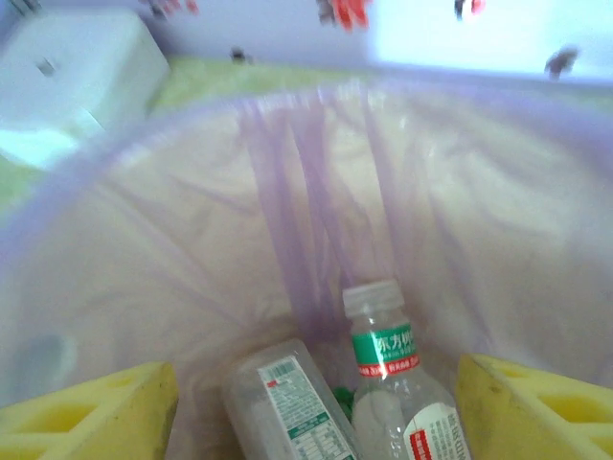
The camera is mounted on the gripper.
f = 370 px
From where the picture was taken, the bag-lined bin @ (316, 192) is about 0.182 metres away.
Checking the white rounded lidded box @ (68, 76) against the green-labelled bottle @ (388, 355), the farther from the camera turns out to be the white rounded lidded box.
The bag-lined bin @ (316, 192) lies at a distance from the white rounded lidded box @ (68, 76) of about 0.534 metres.
